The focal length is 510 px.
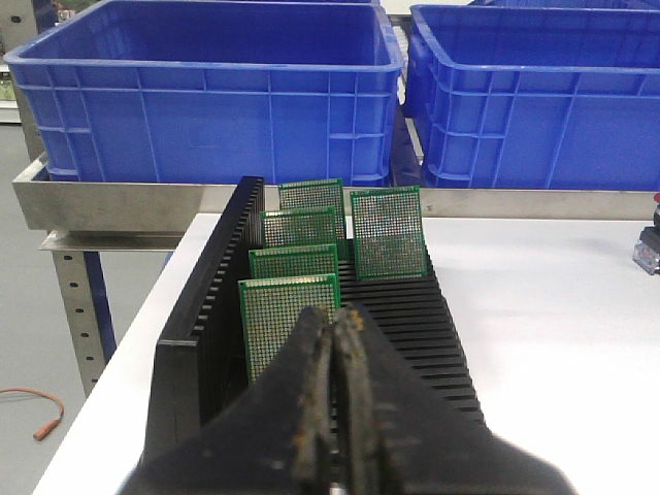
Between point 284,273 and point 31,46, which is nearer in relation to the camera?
point 284,273

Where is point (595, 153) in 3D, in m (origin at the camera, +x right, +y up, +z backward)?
(0.298, 0.083, -0.577)

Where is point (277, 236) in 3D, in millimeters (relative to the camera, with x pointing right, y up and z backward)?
(-42, -8, -399)

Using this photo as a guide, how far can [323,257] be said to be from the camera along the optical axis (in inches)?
13.56

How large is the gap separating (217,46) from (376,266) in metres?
0.517

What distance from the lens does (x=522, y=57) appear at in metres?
0.793

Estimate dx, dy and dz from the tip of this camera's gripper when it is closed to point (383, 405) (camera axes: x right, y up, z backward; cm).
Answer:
(0.8, 0.8, 4.4)

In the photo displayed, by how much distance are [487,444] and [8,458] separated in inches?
51.28

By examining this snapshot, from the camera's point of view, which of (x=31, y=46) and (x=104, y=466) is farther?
(x=31, y=46)

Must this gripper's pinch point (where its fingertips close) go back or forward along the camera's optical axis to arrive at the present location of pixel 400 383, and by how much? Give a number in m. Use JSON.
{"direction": "back", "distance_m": 0.037}

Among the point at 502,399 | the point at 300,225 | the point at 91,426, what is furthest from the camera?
the point at 300,225

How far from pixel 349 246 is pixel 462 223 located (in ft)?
0.661

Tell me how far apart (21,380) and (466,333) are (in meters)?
1.231

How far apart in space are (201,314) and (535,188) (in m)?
0.455

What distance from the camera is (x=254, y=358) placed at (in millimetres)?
318

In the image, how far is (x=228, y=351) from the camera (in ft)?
1.035

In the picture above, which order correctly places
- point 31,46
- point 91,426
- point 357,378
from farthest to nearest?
1. point 31,46
2. point 91,426
3. point 357,378

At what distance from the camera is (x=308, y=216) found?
1.306 ft

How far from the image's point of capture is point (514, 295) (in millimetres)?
475

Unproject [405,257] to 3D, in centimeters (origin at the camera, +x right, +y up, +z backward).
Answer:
(6.3, -2.6, -42.7)

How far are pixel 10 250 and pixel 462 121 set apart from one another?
1.772 meters

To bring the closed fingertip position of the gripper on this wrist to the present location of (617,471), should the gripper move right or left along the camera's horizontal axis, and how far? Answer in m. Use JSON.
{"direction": "right", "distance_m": 0.173}

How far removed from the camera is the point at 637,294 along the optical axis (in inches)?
18.86

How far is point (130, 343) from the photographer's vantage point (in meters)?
0.396

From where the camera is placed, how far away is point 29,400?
3.939 feet

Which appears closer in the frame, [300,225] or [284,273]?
[284,273]

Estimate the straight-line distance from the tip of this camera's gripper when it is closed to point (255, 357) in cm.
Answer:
21.2
